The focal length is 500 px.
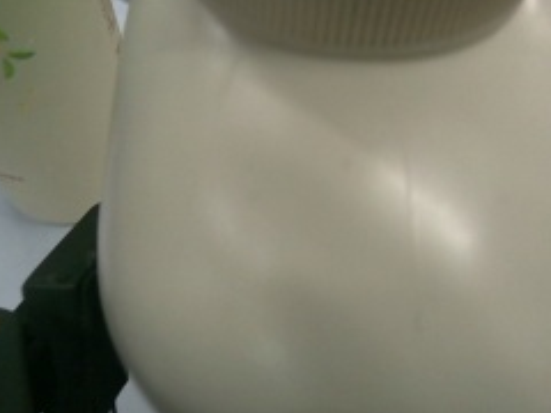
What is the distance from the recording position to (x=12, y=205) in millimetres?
250

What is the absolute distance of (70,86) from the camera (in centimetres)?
17.7

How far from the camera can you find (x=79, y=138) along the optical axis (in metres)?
0.20

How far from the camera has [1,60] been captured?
0.513ft

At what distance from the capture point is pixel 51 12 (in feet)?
0.51

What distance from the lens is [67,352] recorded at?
72 millimetres

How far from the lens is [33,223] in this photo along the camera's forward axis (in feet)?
0.80

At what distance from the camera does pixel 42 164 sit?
200 millimetres

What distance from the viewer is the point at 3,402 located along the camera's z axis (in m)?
0.06
